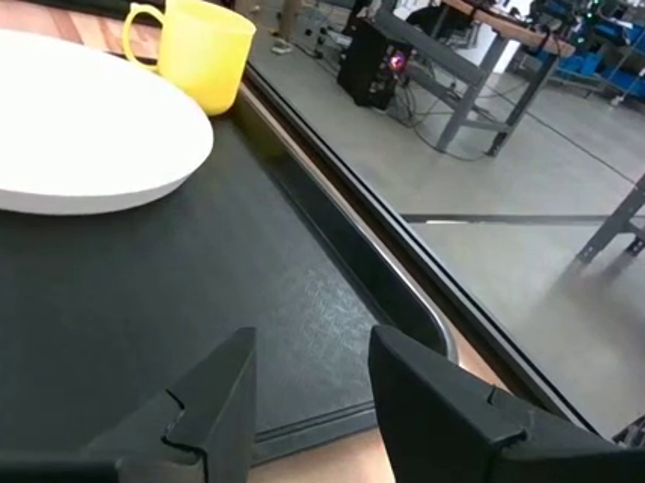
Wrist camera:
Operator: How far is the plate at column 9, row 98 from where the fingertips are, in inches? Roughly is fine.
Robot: Distance is 16 inches.
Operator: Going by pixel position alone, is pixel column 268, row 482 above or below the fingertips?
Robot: In the picture, pixel column 268, row 482 is below the fingertips.
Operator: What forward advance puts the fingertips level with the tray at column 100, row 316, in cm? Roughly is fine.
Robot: About 15 centimeters along the axis.
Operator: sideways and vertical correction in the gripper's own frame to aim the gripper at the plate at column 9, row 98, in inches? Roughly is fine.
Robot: Move the gripper 9 inches to the left and 2 inches up.
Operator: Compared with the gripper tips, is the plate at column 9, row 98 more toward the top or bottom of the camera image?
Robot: The plate at column 9, row 98 is nearer the top of the camera image than the gripper tips.
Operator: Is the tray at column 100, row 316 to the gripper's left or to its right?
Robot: I'd say left.
